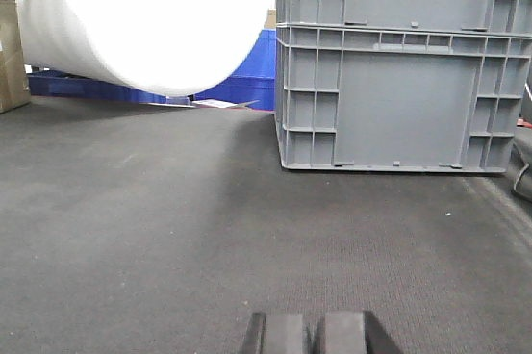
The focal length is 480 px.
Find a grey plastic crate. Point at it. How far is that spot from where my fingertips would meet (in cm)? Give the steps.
Where the fingertips would meet: pixel (307, 334), depth ~ 12.0 cm
Grey plastic crate: pixel (370, 100), depth ~ 78.0 cm
Ahead = object depth - fingertip depth = 78.0 - 12.0 = 66.0 cm
Right of the fingertips ~ 10.4 cm
Down from the fingertips ~ -21.8 cm
Total distance = sqrt(ahead**2 + right**2 + down**2) = sqrt(66.0**2 + 10.4**2 + (-21.8)**2) = 70.3 cm
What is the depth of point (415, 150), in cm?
81.5
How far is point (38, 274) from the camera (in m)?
0.460
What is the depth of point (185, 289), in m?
0.448
